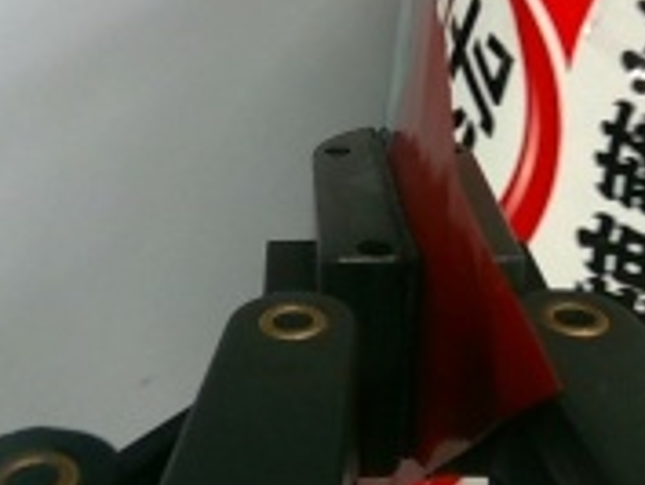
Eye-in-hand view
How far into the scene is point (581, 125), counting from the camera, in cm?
Around 16.5cm.

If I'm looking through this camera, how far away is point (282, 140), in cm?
Around 15.3cm.

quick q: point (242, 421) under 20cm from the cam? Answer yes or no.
Yes.

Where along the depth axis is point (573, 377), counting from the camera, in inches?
Around 2.8in.

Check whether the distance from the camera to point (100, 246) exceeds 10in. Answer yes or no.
No.

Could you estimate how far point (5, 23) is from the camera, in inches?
Around 5.7in.

